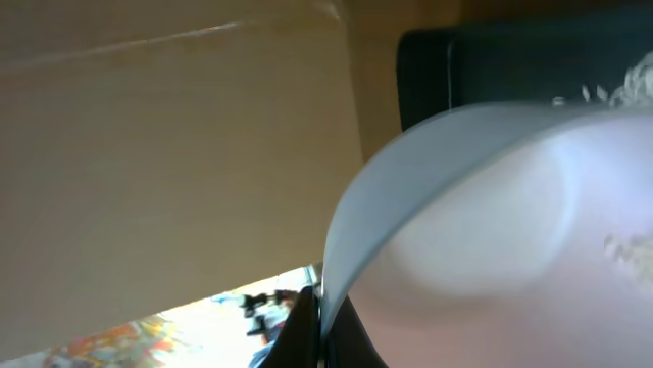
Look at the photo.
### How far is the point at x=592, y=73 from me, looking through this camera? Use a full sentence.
In camera coordinates, the point at x=592, y=73 has a depth of 0.158 m.

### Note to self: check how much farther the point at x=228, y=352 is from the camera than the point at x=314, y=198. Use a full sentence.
The additional distance from the camera to the point at x=228, y=352, beyond the point at x=314, y=198, is 2.160 m.

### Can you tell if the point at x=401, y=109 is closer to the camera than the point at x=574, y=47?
no

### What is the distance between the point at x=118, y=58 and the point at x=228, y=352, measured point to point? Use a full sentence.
Measured in 3D, the distance from the point at x=118, y=58 to the point at x=228, y=352 is 2.817 m.

